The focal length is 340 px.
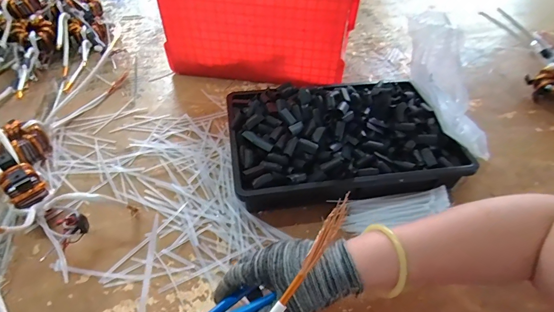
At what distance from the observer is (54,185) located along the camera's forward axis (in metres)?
0.537

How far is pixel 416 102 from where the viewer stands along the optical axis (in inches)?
24.00

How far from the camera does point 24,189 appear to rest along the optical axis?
1.489ft

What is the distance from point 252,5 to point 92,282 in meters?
0.514

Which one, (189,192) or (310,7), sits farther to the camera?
(310,7)

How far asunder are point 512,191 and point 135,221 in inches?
24.21

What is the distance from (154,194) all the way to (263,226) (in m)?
0.183

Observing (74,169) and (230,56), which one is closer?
(74,169)

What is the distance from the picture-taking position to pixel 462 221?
1.109 feet

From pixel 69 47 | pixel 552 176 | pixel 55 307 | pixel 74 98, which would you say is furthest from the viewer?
pixel 69 47

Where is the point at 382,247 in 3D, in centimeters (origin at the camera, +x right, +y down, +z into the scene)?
(10.3, 8.9, 32.6)

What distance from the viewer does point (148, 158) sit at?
581mm

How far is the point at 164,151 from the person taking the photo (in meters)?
0.589

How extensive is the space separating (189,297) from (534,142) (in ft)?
2.267

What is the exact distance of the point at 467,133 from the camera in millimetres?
591

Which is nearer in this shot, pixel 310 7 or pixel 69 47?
pixel 310 7

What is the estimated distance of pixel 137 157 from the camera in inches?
22.87

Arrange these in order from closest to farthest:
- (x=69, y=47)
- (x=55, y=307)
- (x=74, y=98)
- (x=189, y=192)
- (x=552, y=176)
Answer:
(x=55, y=307) → (x=189, y=192) → (x=552, y=176) → (x=74, y=98) → (x=69, y=47)

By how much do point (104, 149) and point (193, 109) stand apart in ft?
0.592

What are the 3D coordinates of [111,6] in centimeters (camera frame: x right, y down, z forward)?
(-48.8, -44.1, 99.2)

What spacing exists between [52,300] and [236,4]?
1.777ft

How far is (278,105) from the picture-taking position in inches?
21.79

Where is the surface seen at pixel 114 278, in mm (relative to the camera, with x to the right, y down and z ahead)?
(-211, 158, 435)
